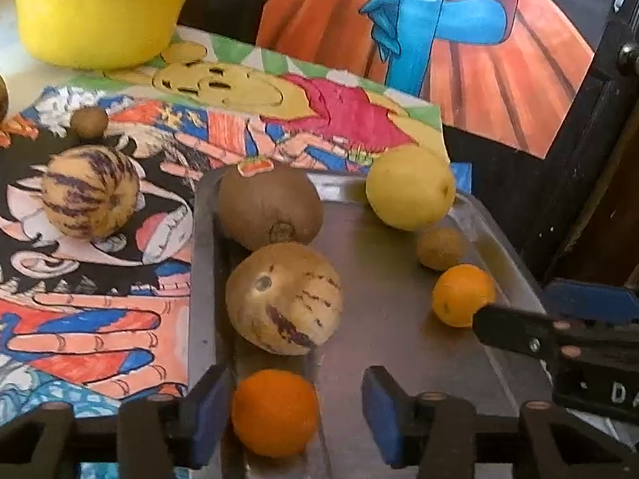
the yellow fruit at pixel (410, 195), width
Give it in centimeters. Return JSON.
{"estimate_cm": 5.6}

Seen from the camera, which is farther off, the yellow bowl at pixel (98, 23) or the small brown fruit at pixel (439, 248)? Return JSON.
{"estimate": "yellow bowl"}

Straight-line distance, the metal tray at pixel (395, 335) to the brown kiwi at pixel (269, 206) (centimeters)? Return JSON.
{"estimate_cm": 9.1}

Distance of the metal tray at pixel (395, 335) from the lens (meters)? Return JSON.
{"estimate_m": 0.237}

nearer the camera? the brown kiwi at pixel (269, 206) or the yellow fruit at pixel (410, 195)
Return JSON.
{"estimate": "brown kiwi"}

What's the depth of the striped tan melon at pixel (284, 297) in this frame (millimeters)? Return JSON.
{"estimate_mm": 189}

